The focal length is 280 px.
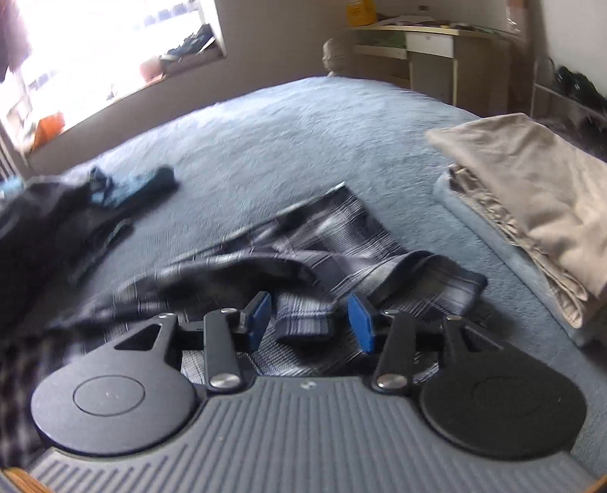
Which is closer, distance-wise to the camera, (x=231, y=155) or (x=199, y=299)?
(x=199, y=299)

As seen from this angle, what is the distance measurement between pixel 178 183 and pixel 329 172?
0.757 ft

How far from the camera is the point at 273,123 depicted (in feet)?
1.685

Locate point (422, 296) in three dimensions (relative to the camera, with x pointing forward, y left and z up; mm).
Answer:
(178, -79, -42)

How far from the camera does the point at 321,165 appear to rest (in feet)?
1.155

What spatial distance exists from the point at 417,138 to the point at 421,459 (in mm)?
403

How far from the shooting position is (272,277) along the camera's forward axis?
205 millimetres

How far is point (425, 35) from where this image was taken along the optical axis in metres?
0.778

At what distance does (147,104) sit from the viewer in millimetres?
1173

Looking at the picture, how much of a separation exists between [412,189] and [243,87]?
1.289m

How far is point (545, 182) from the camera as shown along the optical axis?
6.07 inches

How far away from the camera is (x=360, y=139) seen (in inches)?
15.35

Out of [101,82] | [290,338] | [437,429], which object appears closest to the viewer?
[437,429]

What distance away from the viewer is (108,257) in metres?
0.293

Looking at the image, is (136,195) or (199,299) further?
(136,195)

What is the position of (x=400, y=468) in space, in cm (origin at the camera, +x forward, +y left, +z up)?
(3.1, -1.5, -3.7)

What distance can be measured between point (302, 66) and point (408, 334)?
58.05 inches

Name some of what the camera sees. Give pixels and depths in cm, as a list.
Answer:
- shirt [299, 322]: 16.1 cm
- grey-blue bed [303, 125]: 47.2 cm
